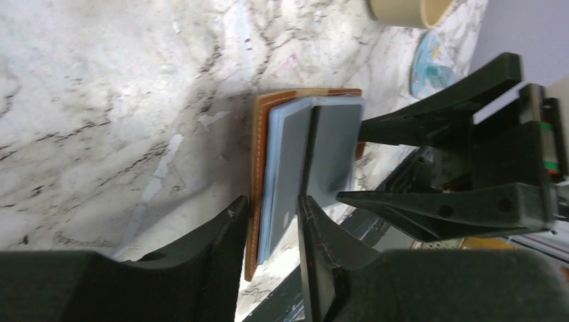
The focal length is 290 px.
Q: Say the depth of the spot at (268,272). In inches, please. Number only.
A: 9.6
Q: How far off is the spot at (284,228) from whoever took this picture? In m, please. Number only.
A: 0.186
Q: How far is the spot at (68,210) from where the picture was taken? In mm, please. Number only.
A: 110
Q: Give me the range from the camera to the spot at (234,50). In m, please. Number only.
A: 0.144
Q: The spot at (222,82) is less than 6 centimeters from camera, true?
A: Nope
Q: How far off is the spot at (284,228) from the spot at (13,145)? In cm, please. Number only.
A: 13.5
